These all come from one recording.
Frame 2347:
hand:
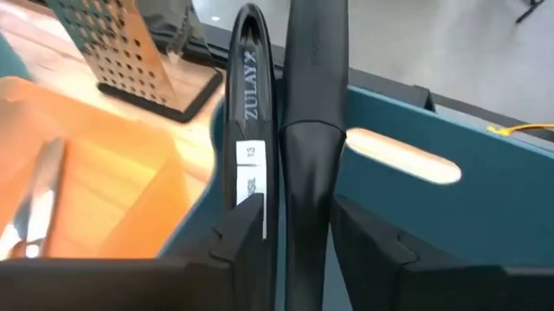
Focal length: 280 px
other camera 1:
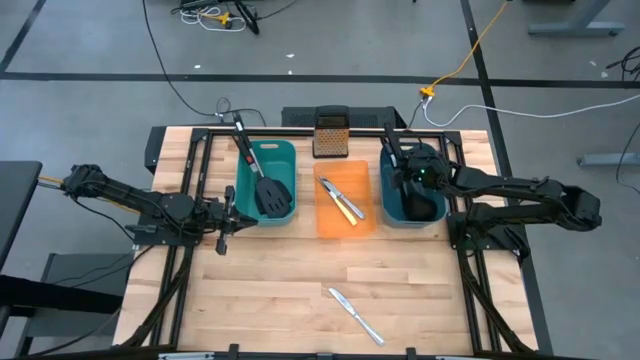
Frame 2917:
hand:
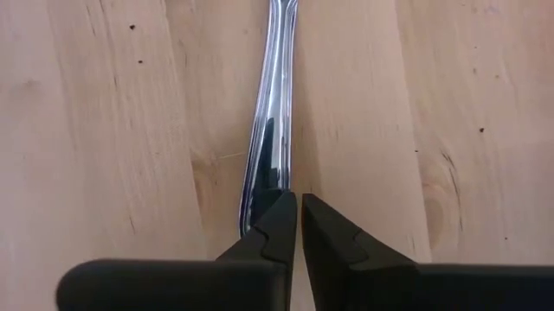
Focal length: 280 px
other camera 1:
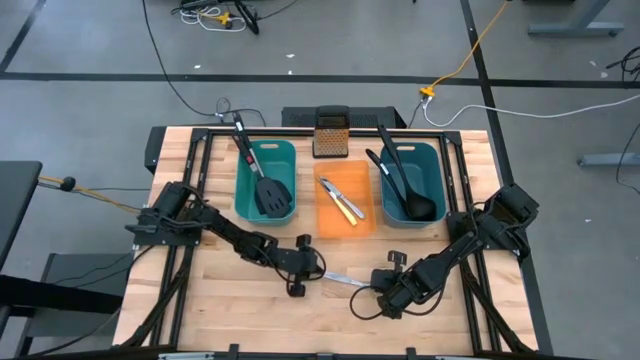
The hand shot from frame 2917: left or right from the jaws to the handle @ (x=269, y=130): left
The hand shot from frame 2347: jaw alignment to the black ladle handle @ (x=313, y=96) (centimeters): right 0.5 and up 3.9
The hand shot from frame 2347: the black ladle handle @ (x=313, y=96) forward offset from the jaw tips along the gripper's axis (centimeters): 2.0
